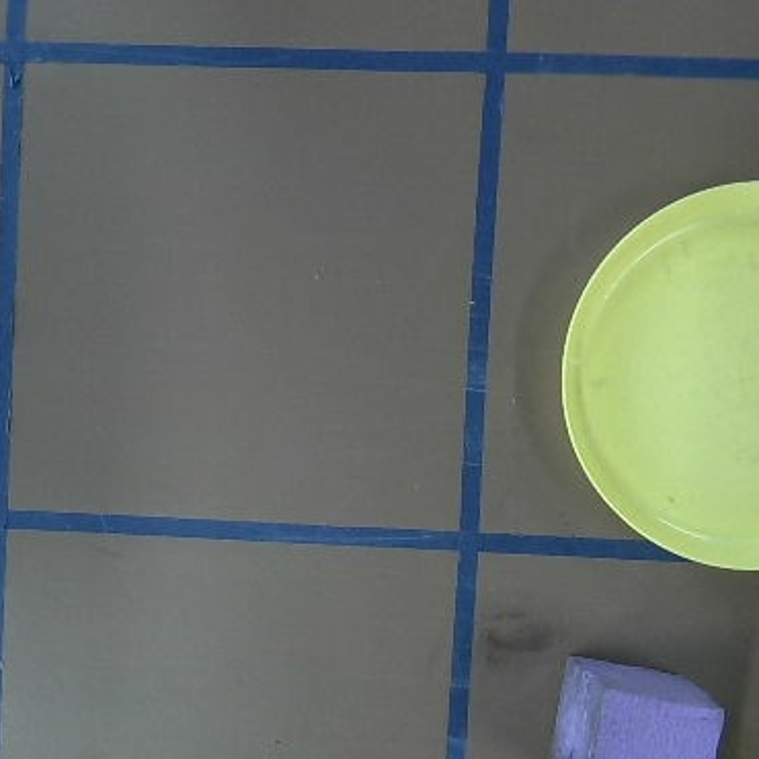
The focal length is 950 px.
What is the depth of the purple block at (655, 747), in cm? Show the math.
True size ≈ 7.7 cm
Edges: (556, 731), (714, 758)
Size in pixels = √((714 - 556)² + (758 - 731)²) = 160 px
Depth = focal length × true size / size in pixels = 950 × 7.7 / 160 = 45.7 cm
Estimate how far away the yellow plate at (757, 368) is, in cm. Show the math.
True size ≈ 18.4 cm
Edges: (757, 183), (757, 567)
Size in pixels = 567 - 183 = 384 px
Depth = focal length × true size / size in pixels = 950 × 18.4 / 384 = 45.5 cm
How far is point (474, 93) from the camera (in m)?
0.467
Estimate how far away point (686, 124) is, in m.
0.463
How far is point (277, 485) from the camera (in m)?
0.485
